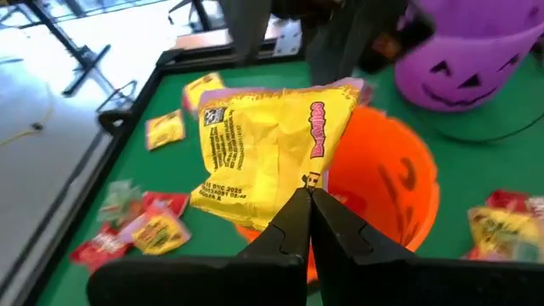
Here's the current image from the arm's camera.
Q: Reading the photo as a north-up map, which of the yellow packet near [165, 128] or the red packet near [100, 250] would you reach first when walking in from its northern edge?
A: the yellow packet
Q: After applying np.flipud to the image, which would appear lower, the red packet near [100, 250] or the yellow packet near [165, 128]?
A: the yellow packet
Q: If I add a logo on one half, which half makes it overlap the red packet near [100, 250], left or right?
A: left
